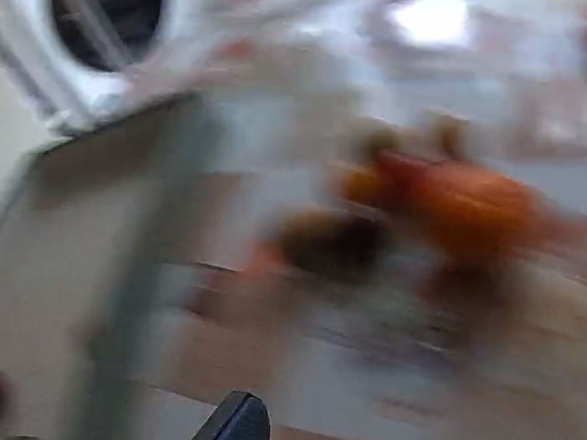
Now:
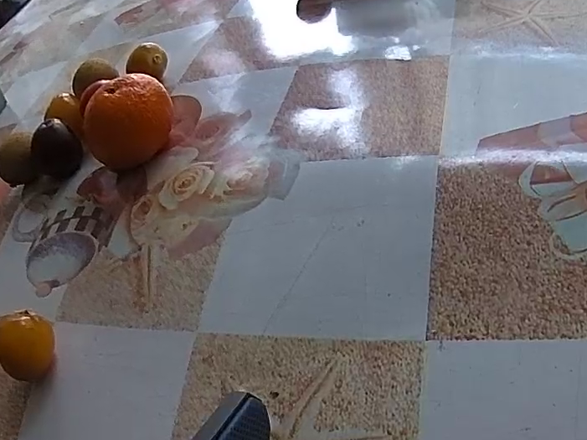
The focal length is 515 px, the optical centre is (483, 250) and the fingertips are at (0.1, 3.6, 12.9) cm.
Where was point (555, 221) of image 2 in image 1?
out of view
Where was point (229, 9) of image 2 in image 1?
[508, 66]
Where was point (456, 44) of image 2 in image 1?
out of view
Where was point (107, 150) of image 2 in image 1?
[460, 257]
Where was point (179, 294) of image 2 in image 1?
out of view
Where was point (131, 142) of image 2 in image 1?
[494, 252]
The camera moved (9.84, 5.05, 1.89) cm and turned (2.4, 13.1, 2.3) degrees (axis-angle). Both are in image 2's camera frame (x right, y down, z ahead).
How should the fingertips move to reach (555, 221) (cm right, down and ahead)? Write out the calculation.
Match in image 1: out of view, so can't triangulate
Depth ≈ 14.9 cm
Right of the camera = (x - centre x) × depth / focal length = (555 - 483) × 14.9 / 515 = 2.1 cm
Down from the camera = (y - centre y) × depth / focal length = (221 - 250) × 14.9 / 515 = -0.8 cm
From the fingertips = (right, down, depth) - fingertips = (2.1, -0.8, 14.9) - (0.1, 3.6, 12.9) = (2.0, -4.4, 2.0) cm
Between the fingers? no
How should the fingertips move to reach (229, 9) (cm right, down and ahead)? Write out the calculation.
Match in image 1: (508, 66)
Lens distortion: too large to triangulate
Depth ≈ 25.1 cm
Right of the camera ≈ -14.8 cm
Down from the camera ≈ -14.1 cm
From the fingertips = (right, down, depth) - fingertips = (-14.8, -14.1, 25.1) - (0.1, 3.6, 12.9) = (-14.9, -17.7, 12.2) cm
Between the fingers? no
